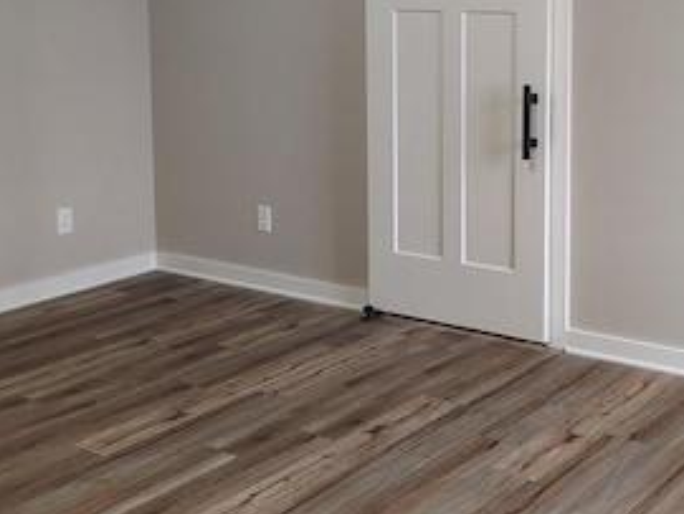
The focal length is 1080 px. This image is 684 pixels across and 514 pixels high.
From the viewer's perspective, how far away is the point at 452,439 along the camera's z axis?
12.0 feet

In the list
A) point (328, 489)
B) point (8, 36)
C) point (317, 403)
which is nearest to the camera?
point (328, 489)

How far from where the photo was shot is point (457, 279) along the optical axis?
183 inches

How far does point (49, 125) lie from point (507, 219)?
2.28 meters

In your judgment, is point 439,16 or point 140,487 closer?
point 140,487

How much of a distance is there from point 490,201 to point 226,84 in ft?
5.29

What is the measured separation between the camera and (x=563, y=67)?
4149 millimetres

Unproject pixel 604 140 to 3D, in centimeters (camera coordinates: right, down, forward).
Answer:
(103, -45, 412)

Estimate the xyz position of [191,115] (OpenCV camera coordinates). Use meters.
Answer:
(-0.76, -0.73, 5.57)

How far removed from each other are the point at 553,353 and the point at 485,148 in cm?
89

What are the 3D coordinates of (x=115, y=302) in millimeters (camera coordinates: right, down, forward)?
(-1050, 198, 5332)

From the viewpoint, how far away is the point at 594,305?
430 cm

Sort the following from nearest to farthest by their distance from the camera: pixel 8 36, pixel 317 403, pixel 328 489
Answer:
pixel 328 489
pixel 317 403
pixel 8 36

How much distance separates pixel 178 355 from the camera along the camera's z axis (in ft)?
15.0

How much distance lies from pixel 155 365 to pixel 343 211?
115 cm

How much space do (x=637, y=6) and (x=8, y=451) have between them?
8.77ft

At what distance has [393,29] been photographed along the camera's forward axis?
4.61 meters

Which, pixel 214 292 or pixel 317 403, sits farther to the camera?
pixel 214 292

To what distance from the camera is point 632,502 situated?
10.4 feet

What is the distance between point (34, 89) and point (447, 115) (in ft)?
6.54

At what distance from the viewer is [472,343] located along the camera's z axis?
15.0 feet

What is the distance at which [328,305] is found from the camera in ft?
17.0

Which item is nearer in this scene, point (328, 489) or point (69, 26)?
point (328, 489)
